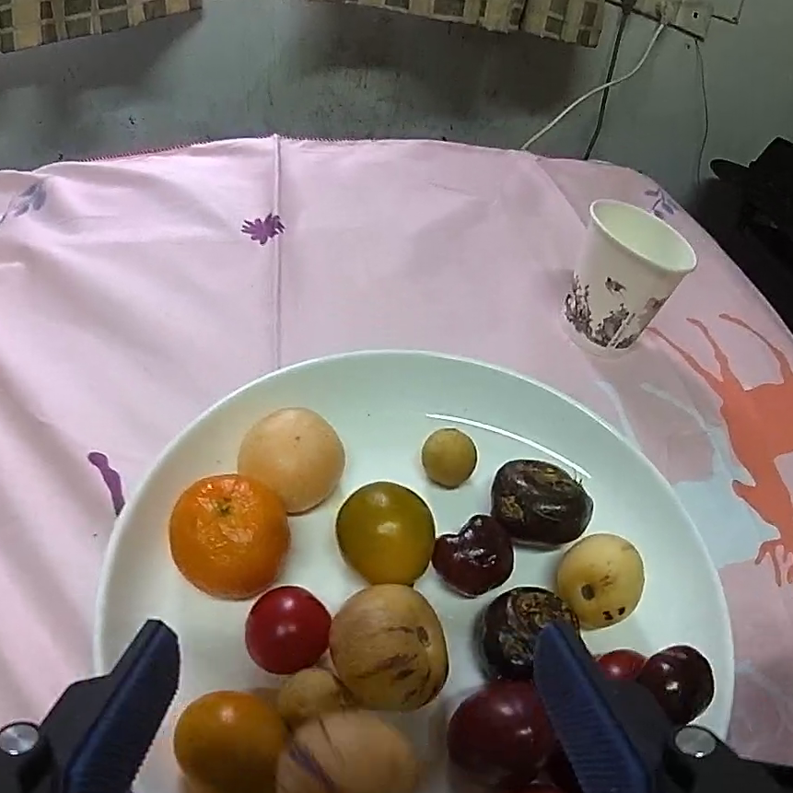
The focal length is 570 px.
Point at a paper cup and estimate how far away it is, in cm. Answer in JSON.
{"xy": [633, 262], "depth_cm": 27.0}
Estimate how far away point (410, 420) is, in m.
0.270
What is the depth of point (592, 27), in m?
0.620
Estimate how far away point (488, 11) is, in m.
0.559
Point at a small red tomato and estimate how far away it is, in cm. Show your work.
Location: (285, 633)
Edge pixels: (287, 586), (287, 674)
Size in pixels = 674 - 586 = 88 px
Physical size: about 3.1 cm
Depth = focal length * physical size / size in pixels = 570 * 3.1 / 88 = 20.1 cm
